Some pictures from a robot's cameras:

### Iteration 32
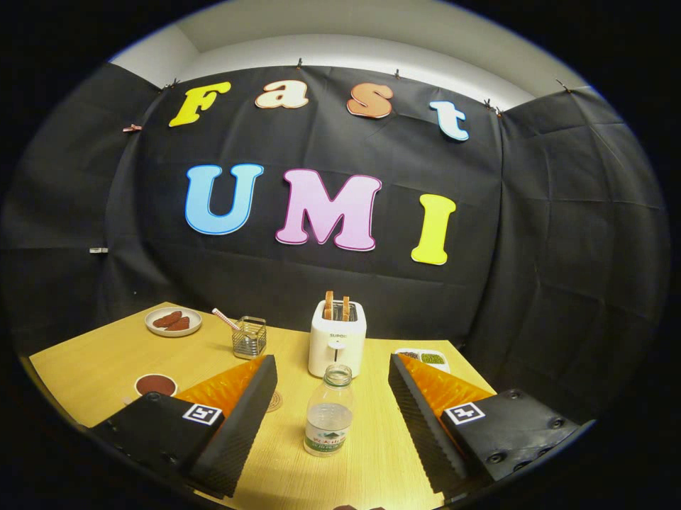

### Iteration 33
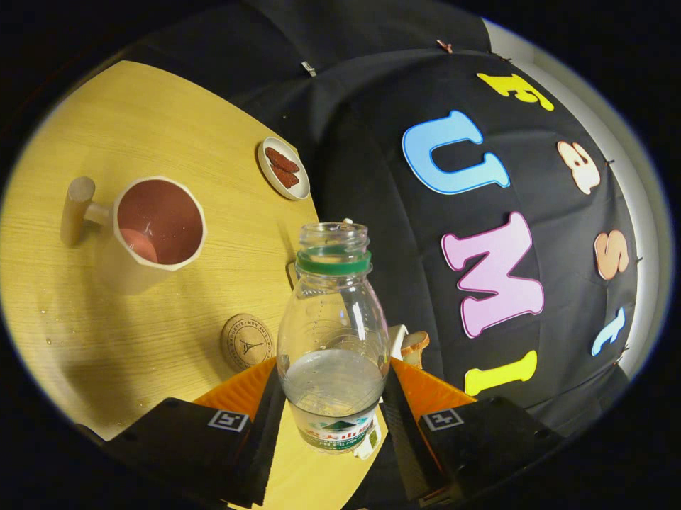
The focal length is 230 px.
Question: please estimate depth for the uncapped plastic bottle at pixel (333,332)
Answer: About 9.0 centimetres.

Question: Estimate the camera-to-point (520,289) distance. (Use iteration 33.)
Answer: About 54.2 centimetres.

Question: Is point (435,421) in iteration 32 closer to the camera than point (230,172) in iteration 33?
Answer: Yes.

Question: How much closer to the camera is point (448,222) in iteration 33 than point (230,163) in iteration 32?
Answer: 16.7 centimetres.

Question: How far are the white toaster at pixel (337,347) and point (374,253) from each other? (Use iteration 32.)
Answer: About 45.0 centimetres.

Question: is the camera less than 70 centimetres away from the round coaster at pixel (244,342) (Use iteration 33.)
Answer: Yes.

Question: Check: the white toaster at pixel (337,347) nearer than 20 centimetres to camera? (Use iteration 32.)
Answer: No.

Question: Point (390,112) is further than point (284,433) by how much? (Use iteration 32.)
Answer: About 55.3 centimetres.

